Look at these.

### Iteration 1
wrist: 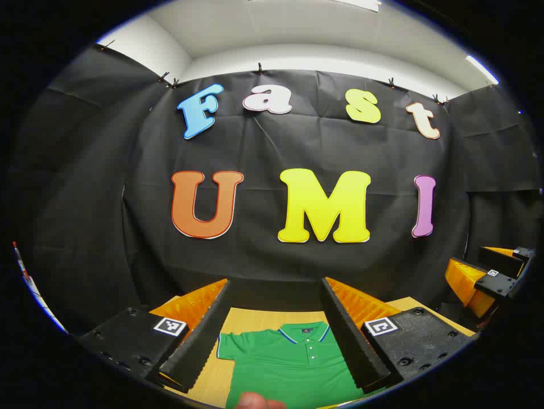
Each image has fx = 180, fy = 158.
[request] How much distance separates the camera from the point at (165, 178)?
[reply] 66.7 cm

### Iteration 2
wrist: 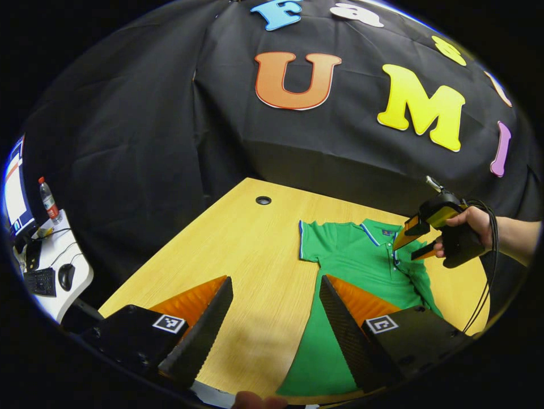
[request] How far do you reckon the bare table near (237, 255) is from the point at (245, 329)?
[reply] 18.6 cm

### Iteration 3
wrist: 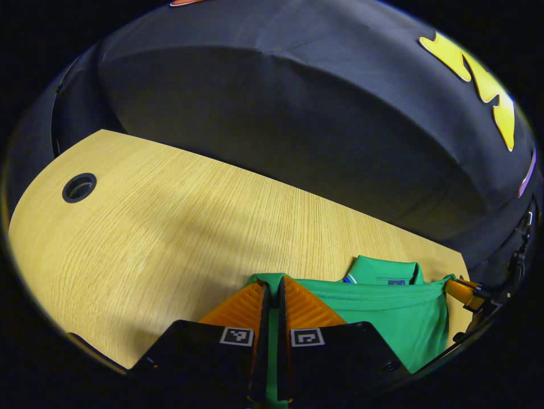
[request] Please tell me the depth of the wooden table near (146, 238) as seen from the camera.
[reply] 12.8 cm
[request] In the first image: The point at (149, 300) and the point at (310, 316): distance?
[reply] 72.1 cm
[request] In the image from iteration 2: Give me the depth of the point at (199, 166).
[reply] 67.9 cm
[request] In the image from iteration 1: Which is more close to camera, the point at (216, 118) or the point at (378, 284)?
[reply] The point at (378, 284)
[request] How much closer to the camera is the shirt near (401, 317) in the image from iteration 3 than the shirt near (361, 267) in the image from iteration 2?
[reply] 22.5 cm
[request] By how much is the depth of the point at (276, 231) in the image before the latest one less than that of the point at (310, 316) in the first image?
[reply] 8.9 cm
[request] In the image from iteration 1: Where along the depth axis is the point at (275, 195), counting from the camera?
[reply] 64.9 cm
